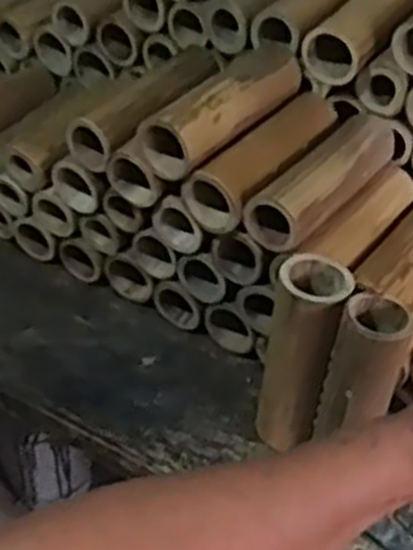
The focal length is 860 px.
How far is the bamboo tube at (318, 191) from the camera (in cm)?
75.6
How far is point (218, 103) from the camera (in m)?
0.744
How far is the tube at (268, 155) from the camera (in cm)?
77.9
